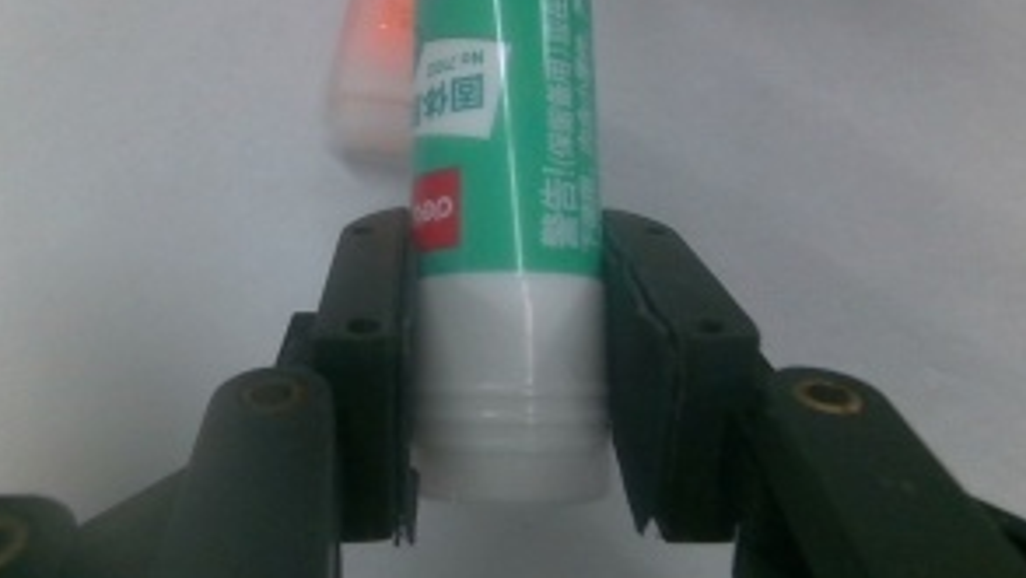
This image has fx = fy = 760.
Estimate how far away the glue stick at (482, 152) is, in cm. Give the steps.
Physical size ≈ 1.9 cm
Edge pixels: (414, 153), (592, 151)
Apparent size = √((592 − 414)² + (153 − 151)²) = 178 px
Distance from the camera = focal length × physical size / apparent size = 760 × 1.9 / 178 = 8.1 cm
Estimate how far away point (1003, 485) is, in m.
0.126
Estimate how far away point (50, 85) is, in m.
0.171
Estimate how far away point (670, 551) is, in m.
0.129
